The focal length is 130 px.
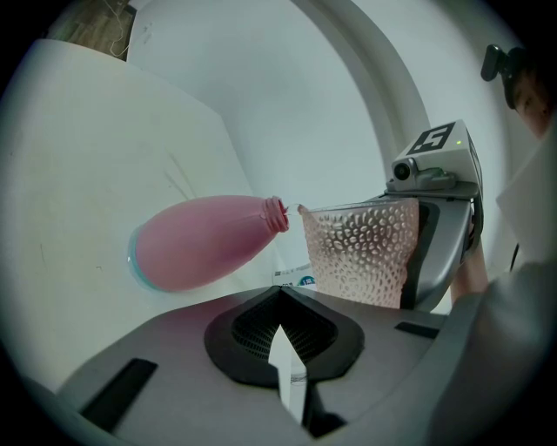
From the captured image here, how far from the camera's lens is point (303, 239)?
22.67 inches

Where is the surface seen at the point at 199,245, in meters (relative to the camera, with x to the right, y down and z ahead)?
(-0.053, 0.015, 0.079)

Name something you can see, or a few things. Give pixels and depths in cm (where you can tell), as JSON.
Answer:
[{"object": "bottle", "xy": [199, 240], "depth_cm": 7.9}, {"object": "cup", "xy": [362, 253]}]

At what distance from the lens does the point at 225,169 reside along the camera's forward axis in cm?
33.3

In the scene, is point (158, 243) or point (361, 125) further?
point (361, 125)

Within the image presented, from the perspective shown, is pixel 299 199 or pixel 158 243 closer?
pixel 158 243

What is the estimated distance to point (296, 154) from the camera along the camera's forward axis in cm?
46.7

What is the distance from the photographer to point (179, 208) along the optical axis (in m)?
0.09

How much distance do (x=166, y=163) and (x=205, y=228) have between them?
0.17 meters

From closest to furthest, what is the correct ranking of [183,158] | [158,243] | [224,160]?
[158,243] < [183,158] < [224,160]

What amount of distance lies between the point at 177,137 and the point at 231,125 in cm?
35.4

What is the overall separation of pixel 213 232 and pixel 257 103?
57.8 centimetres

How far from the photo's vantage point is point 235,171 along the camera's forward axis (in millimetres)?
393

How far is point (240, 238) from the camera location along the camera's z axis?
0.08 metres

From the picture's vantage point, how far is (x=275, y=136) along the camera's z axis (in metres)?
0.45

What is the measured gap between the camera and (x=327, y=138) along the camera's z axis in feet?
1.44

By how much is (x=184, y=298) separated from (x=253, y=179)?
46.2 centimetres

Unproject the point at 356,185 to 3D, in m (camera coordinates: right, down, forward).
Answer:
(0.318, -0.154, 0.490)
